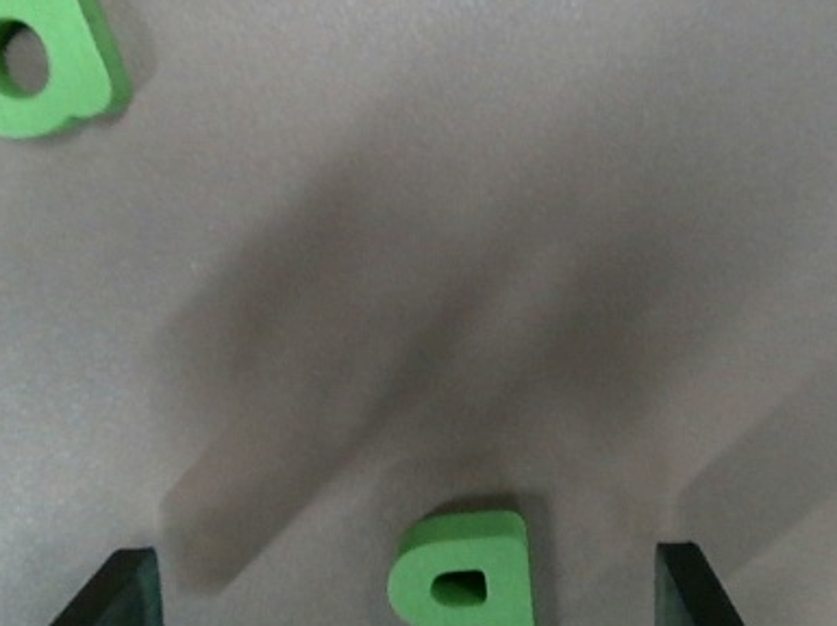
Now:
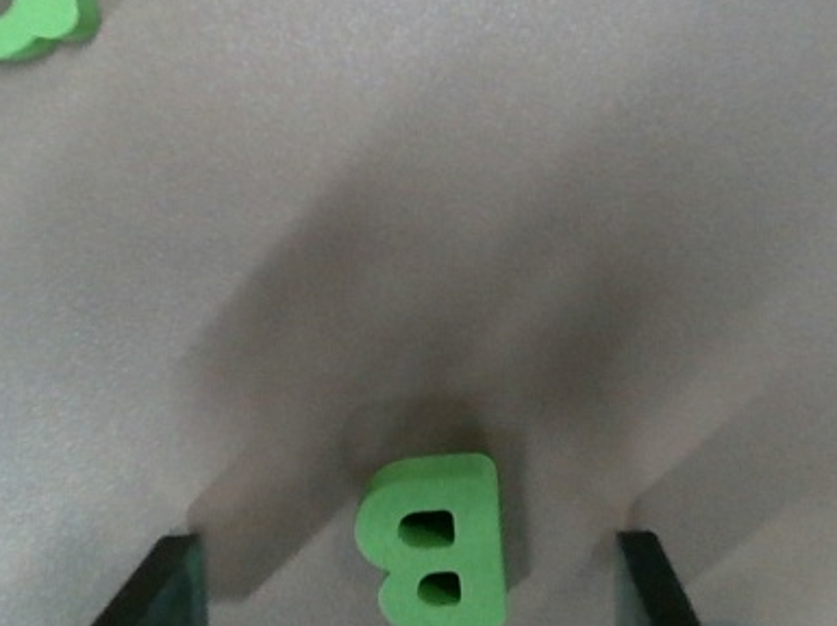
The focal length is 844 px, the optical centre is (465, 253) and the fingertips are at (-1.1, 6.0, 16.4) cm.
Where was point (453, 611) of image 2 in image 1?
out of view
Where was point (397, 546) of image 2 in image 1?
[429, 604]
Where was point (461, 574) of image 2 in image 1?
out of view
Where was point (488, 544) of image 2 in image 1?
[519, 602]
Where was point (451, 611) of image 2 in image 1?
out of view
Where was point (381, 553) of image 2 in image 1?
[414, 611]
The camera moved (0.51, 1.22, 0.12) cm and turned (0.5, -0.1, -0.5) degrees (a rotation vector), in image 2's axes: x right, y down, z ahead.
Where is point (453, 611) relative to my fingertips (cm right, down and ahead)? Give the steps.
Same point in image 1: out of view, so can't triangulate
Estimated depth ≈ 14.8 cm
Right of the camera = (x - centre x) × depth / focal length = (453 - 465) × 14.8 / 844 = -0.2 cm
Down from the camera = (y - centre y) × depth / focal length = (611 - 253) × 14.8 / 844 = 6.3 cm
From the fingertips = (right, down, depth) - fingertips = (-0.2, 6.3, 14.8) - (-1.1, 6.0, 16.4) = (0.9, 0.3, -1.6) cm
Between the fingers? yes
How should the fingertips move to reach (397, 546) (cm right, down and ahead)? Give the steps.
Same point in image 1: (429, 604)
Lens distortion: small
Without the rotation = (429, 604) rotated by (-0.5, 0.1, 0.5) degrees = (427, 612)
Disparity in y = 612 - 546 = 66 px
Pixels from centre = 612 - 253 = 359 px
Depth = (focal length × move down - pixels from centre × move ahead) / disparity = (844 × 1.22 - 359 × 0.12) / 66 = (1029.68 - 43.08) / 66 = 986.6 / 66 = 14.9 cm
Right of the camera = (x - centre x) × depth / focal length = (397 - 465) × 14.9 / 844 = -1.2 cm
Down from the camera = (y - centre y) × depth / focal length = (546 - 253) × 14.9 / 844 = 5.2 cm
From the fingertips = (right, down, depth) - fingertips = (-1.2, 5.2, 14.9) - (-1.1, 6.0, 16.4) = (-0.1, -0.8, -1.5) cm
Between the fingers? yes
